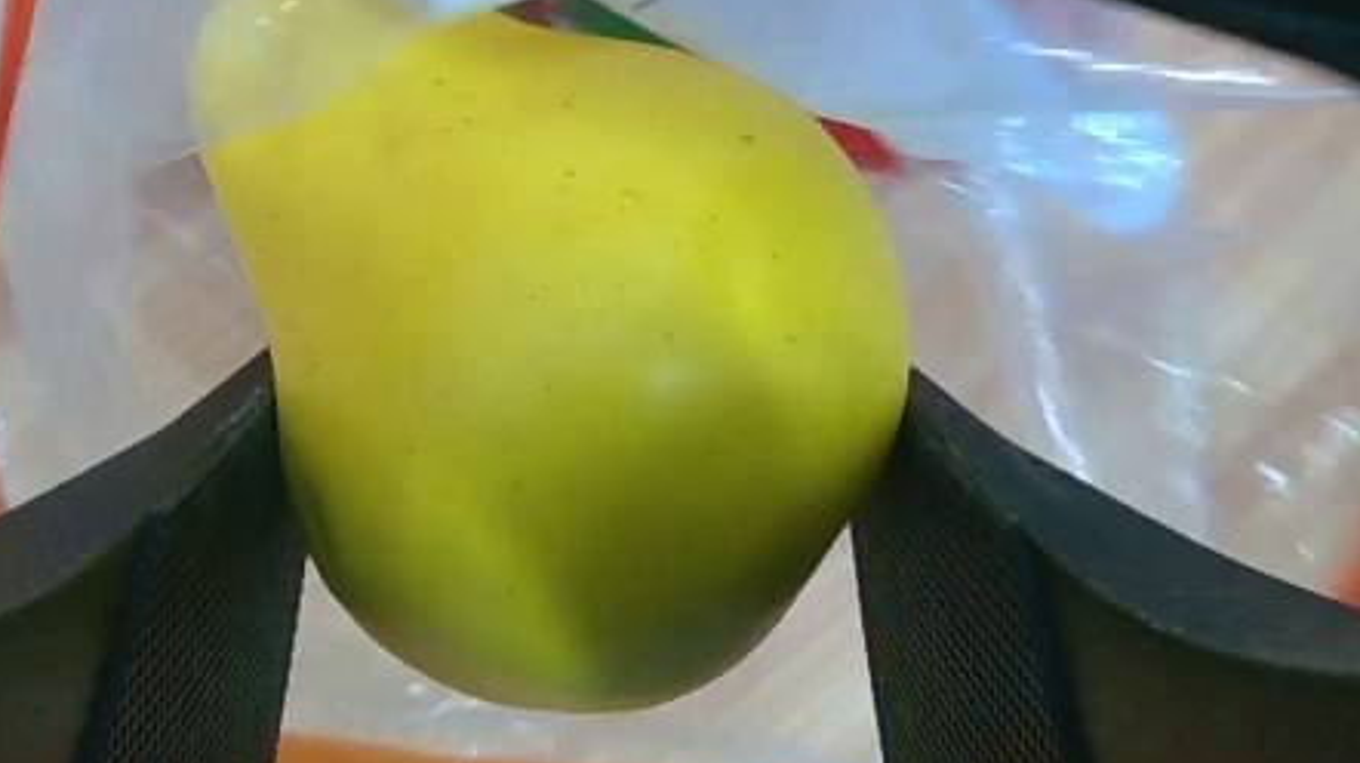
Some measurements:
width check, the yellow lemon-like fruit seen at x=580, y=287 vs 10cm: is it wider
nope
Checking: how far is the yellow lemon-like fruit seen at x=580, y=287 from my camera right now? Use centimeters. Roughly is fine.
10
